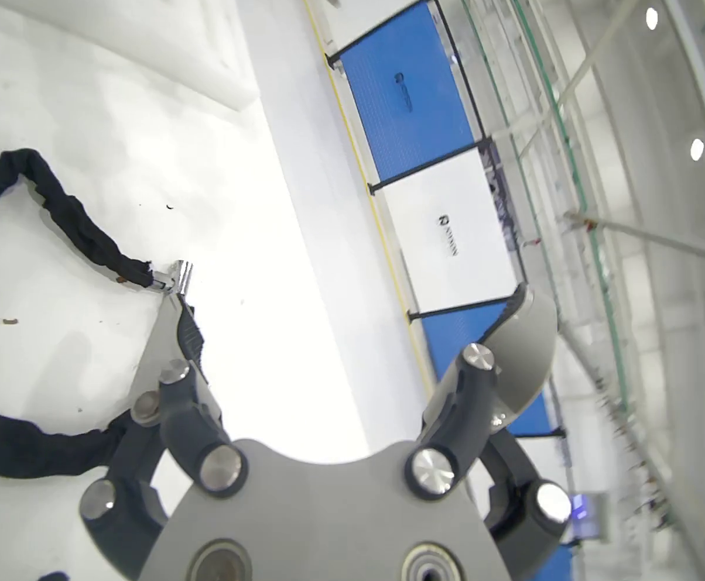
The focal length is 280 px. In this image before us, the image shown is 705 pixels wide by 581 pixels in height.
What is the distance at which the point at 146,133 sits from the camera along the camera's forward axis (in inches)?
10.52

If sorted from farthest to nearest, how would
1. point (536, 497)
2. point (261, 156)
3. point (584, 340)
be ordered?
point (584, 340)
point (261, 156)
point (536, 497)

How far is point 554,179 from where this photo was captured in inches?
156.51

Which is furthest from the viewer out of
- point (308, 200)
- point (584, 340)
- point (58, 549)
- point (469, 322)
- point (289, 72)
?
point (584, 340)

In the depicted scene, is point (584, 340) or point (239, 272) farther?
point (584, 340)

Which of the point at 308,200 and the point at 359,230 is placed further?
the point at 359,230

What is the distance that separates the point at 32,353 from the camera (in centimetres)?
16.6

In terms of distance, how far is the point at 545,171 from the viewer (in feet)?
13.053

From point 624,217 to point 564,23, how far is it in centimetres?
263.6

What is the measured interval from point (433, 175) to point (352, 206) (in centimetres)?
91.2

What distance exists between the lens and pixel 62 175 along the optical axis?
0.643 feet

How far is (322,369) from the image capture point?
0.468m

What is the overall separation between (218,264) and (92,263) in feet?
0.409

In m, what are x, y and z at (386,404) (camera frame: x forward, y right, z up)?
(2.158, 0.232, -0.849)

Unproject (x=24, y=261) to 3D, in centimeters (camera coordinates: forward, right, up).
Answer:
(16.9, -22.9, 1.9)

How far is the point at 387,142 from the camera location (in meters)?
2.772

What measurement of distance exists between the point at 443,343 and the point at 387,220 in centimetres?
144.1

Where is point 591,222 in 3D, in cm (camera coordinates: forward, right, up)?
(390.9, 331.0, 94.8)

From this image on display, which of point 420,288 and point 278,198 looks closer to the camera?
point 278,198

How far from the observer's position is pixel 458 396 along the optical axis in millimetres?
75

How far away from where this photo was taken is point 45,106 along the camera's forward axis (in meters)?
0.188

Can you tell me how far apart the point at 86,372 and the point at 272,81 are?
2.130m

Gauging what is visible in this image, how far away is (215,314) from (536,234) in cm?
484.8
